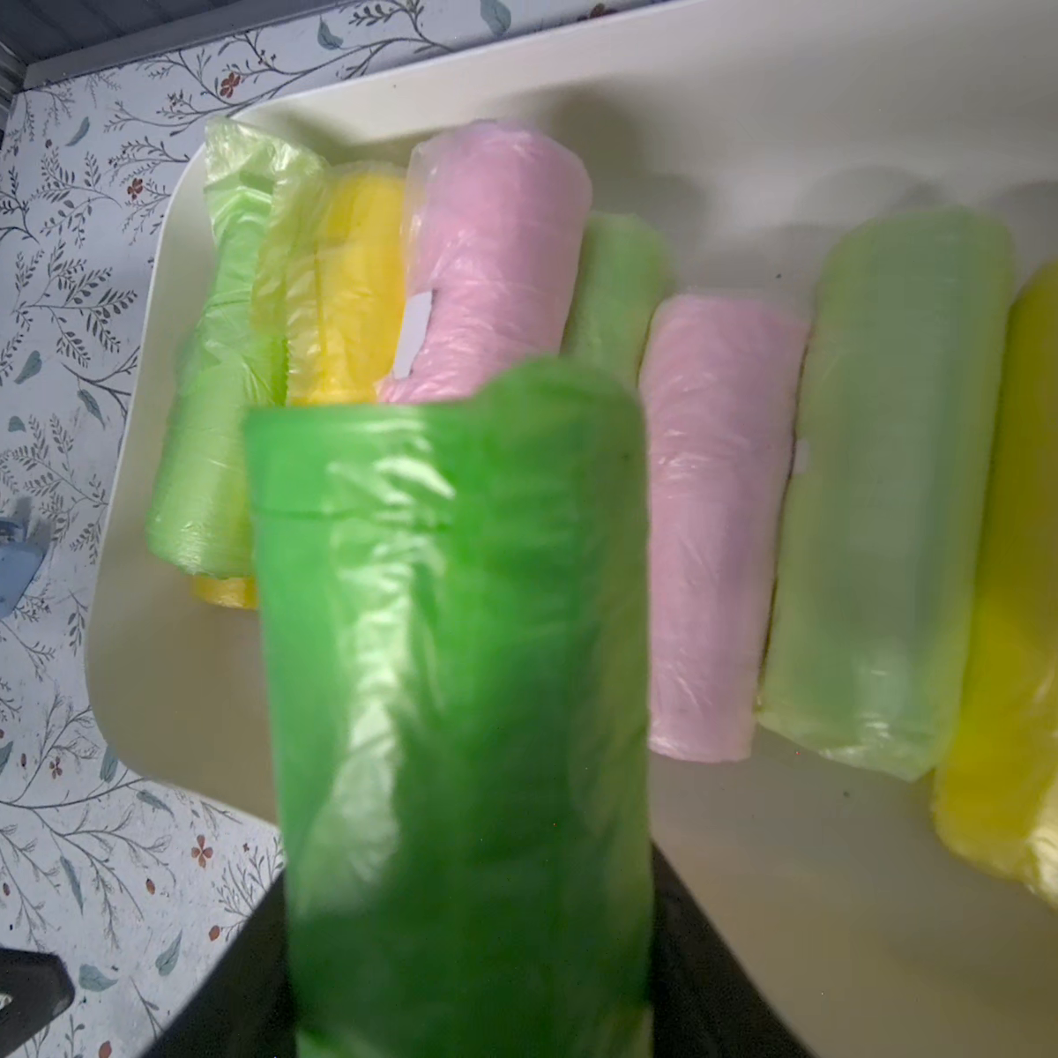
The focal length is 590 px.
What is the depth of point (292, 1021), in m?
0.069
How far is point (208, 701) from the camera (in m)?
0.260
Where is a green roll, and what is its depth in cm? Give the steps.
Pixel: (867, 651)
Endpoints: (852, 764), (921, 212)
Size in pixels = sqrt((921 - 852)^2 + (764 - 212)^2) = 556 px
True size ≈ 14.3 cm
Distance = focal length * true size / size in pixels = 590 * 14.3 / 556 = 15.2 cm
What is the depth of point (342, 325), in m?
0.192
